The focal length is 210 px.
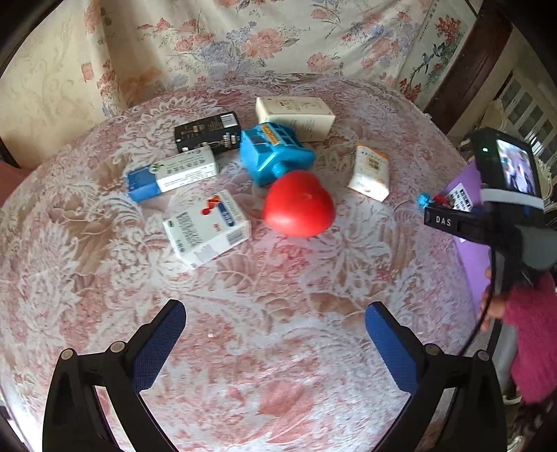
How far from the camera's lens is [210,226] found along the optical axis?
6.90 inches

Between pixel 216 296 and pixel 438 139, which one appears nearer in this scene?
pixel 216 296

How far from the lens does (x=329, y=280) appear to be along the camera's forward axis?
20.6 cm

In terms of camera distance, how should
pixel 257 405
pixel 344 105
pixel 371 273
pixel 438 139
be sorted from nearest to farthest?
pixel 257 405, pixel 371 273, pixel 344 105, pixel 438 139

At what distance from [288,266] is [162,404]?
0.633 feet

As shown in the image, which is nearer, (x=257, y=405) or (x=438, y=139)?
(x=257, y=405)

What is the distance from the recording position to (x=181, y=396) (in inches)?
5.75

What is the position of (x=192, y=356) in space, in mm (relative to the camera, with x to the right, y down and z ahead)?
(-75, 107, 165)

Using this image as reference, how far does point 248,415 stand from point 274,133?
28.2 centimetres

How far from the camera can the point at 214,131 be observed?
22.3cm

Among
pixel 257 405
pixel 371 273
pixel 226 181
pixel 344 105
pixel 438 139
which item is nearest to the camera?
pixel 257 405

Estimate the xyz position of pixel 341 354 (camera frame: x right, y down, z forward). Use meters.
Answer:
(0.063, 0.109, 0.177)

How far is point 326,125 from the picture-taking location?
0.258 meters

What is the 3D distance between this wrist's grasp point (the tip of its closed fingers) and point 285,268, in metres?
0.076

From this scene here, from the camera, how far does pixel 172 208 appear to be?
22.0 cm

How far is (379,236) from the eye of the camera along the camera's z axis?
0.771ft

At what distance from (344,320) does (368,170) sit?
0.178 metres

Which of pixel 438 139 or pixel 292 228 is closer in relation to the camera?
pixel 292 228

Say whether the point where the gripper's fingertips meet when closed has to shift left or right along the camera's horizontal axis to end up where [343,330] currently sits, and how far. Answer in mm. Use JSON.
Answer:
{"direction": "right", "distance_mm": 66}

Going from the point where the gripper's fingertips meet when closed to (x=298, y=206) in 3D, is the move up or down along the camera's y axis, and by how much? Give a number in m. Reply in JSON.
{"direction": "up", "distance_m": 0.064}

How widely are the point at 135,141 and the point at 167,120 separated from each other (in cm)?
6.5

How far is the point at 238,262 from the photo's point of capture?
0.671 feet

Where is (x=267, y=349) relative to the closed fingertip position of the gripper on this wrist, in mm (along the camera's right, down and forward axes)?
(-7, 64, 44)

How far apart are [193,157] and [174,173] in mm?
30

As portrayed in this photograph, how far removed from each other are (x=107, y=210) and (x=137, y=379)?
24.1 centimetres

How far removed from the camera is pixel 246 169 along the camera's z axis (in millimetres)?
249

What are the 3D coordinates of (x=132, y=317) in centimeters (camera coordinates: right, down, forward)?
(-14.3, 7.8, 16.9)
